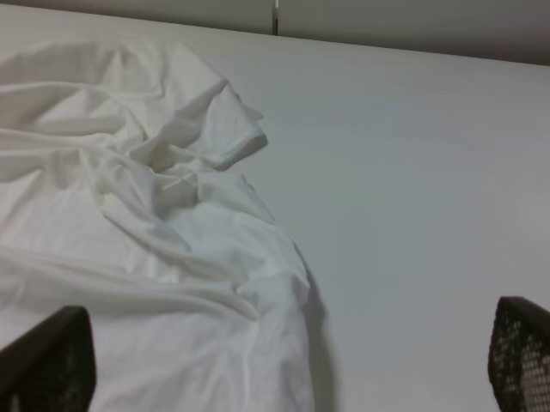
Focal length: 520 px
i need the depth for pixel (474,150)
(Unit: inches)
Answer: That's 21.5 inches.
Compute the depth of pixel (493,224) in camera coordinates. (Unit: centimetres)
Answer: About 47.7 centimetres from the camera.
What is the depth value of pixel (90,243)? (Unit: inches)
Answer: Looks like 17.5 inches.
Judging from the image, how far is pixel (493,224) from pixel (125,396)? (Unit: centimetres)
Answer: Roughly 34.4 centimetres in a straight line.
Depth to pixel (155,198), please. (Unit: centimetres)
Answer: Roughly 47.4 centimetres.
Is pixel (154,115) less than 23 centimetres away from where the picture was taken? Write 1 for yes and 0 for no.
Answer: 0
